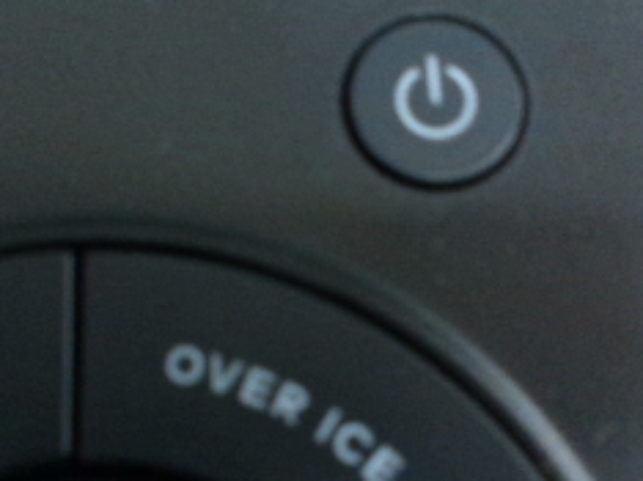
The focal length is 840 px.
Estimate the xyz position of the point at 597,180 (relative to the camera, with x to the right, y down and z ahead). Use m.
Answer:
(0.018, -0.004, 0.056)

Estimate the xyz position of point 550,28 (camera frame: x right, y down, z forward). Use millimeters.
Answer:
(16, -15, 59)

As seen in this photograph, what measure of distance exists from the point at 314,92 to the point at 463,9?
0.01 m

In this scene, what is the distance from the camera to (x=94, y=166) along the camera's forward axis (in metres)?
0.06

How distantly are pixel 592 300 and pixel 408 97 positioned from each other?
18 millimetres

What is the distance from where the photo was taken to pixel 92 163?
0.180ft

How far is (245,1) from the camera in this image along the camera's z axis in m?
0.06

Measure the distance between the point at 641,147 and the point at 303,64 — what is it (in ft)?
0.08

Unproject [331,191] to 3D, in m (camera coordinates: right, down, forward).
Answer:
(0.001, -0.003, 0.055)

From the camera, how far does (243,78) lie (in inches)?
2.24

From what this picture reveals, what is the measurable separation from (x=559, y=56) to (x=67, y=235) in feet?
0.11

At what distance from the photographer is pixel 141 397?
50mm

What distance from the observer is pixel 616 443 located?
0.05 metres

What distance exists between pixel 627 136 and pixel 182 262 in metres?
0.03

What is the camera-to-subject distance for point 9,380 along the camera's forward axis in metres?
0.05

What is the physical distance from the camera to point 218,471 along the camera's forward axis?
1.96 inches

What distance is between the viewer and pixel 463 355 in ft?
0.17
